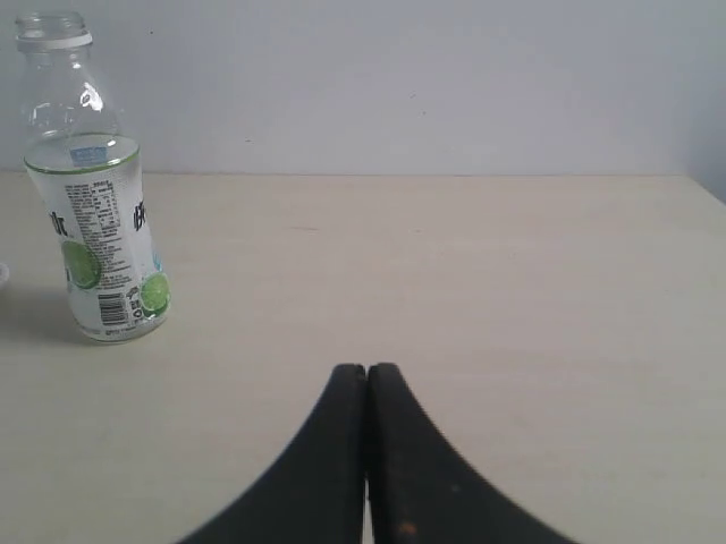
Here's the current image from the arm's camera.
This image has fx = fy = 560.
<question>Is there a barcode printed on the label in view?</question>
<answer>Yes, there is a barcode near the bottom of the label.</answer>
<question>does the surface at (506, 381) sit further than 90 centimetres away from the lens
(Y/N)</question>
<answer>N</answer>
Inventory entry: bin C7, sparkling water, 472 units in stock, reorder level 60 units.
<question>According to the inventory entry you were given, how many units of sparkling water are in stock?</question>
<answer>472 units</answer>
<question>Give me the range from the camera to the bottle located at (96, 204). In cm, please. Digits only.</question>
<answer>36.4</answer>
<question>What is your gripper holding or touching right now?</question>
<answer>Nothing</answer>
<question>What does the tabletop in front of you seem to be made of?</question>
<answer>Light-coloured wood or wood laminate</answer>
